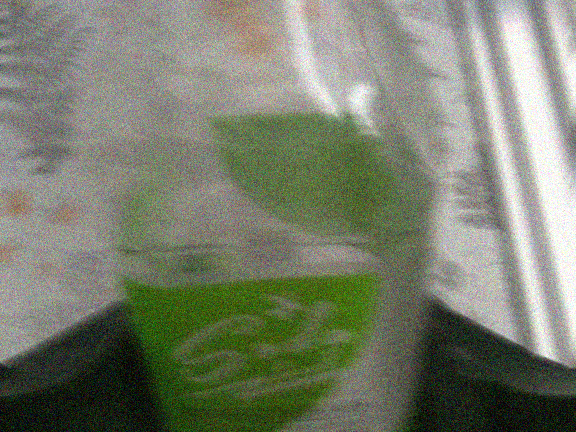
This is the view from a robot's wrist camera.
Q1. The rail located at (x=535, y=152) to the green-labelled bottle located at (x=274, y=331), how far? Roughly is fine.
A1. From the rail located at (x=535, y=152) to the green-labelled bottle located at (x=274, y=331) it is 29 centimeters.

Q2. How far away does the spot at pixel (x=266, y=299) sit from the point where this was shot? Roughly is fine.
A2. From the viewpoint of this photo, the spot at pixel (x=266, y=299) is 8 centimeters away.

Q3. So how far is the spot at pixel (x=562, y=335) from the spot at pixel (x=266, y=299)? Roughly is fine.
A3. The direct distance between the spot at pixel (x=562, y=335) and the spot at pixel (x=266, y=299) works out to 29 centimeters.

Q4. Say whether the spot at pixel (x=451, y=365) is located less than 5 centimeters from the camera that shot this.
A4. no

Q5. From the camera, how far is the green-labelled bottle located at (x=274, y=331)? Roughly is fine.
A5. As far as I can tell, the green-labelled bottle located at (x=274, y=331) is 8 centimeters from the camera.

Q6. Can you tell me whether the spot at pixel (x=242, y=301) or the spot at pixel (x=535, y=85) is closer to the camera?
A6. Comparing how far the spot at pixel (x=242, y=301) and the spot at pixel (x=535, y=85) are from the camera, the nearer is the spot at pixel (x=242, y=301).

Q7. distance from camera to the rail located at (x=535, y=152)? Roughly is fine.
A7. Looking through the camera, the rail located at (x=535, y=152) is about 32 centimeters away.

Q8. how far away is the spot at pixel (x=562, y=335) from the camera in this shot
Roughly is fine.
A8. The depth of the spot at pixel (x=562, y=335) is 31 centimeters.

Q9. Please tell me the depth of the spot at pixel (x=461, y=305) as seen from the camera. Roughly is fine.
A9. Looking through the camera, the spot at pixel (x=461, y=305) is about 32 centimeters away.

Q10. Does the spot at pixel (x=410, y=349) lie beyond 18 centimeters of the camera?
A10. no

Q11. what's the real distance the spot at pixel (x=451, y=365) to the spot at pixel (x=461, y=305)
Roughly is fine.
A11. distance from the spot at pixel (x=451, y=365) to the spot at pixel (x=461, y=305) is roughly 25 centimeters

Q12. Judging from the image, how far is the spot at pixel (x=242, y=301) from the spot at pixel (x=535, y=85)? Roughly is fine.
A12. In the real scene, the spot at pixel (x=242, y=301) and the spot at pixel (x=535, y=85) are separated by 31 centimeters, point to point.

